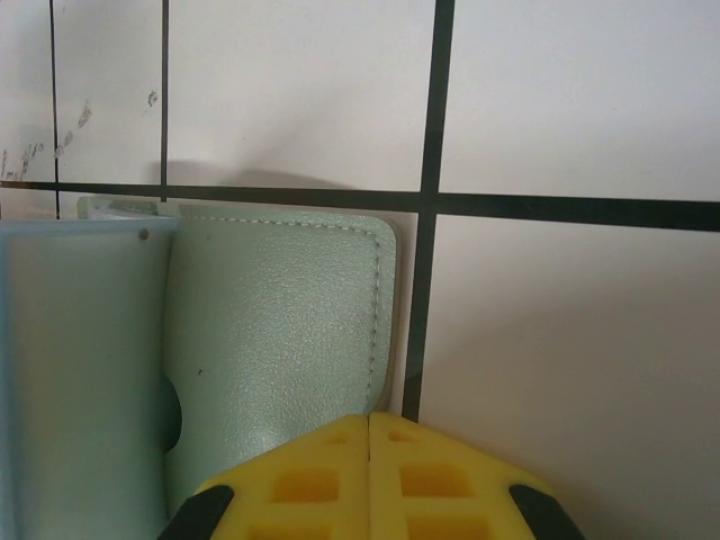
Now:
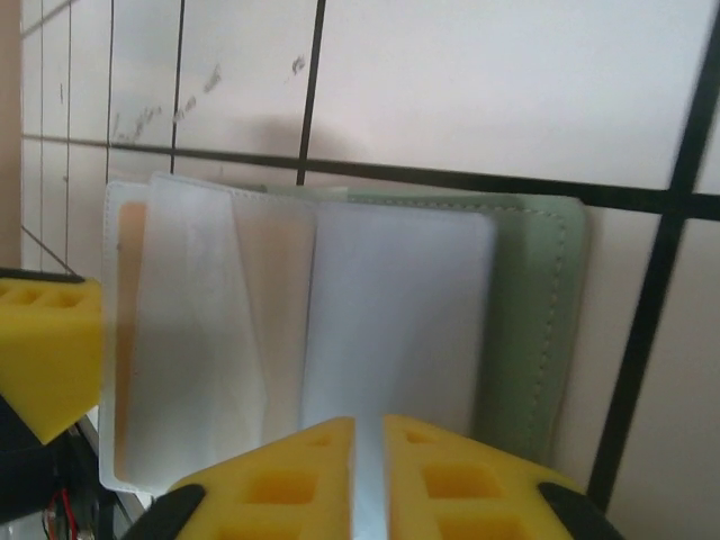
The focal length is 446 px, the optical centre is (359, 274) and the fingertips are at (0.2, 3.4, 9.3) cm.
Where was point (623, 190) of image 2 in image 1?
[390, 194]
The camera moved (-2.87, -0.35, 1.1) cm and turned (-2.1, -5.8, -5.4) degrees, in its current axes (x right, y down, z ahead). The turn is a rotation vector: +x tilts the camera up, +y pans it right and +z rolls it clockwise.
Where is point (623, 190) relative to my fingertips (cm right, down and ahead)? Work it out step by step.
In image 1: (390, 194)
Lens distortion: small
Without the rotation = (390, 194) rotated by (2.1, 5.8, 5.4) degrees = (445, 181)
Parallax in x = 445 - 623 = -178 px
Pixels from centre = 445 - 359 = 86 px
Depth = (focal length * move right - pixels from centre * move ahead) / parallax = (446 * (-2.87) - 86 * 1.1) / (-178) = (-1280.02 - 94.6) / (-178) = -1374.62 / (-178) = 7.7 cm
Right of the camera = (x - centre x) * depth / focal length = (623 - 359) * 7.7 / 446 = 4.6 cm
Down from the camera = (y - centre y) * depth / focal length = (190 - 274) * 7.7 / 446 = -1.5 cm
From the fingertips = (right, down, depth) - fingertips = (4.6, -1.5, 7.7) - (0.2, 3.4, 9.3) = (4.4, -4.9, -1.6) cm
Is that point where the fingertips would close? no
